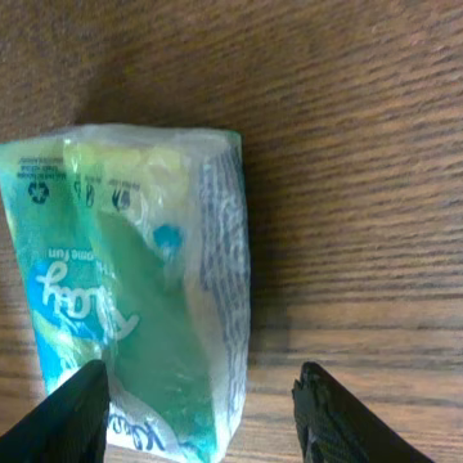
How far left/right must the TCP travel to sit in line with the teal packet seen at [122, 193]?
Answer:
left: 1.4 cm
